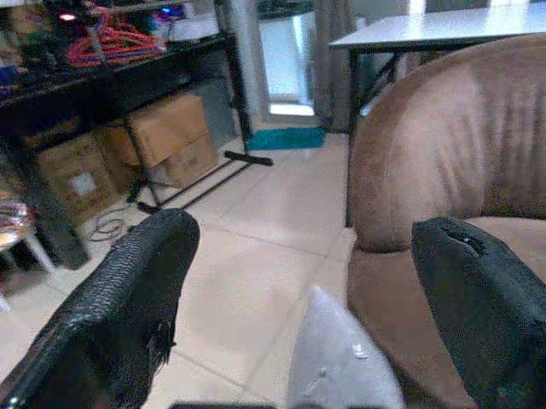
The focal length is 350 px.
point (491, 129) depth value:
744 mm
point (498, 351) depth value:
67 mm
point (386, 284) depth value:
670 mm
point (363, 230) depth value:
724 mm
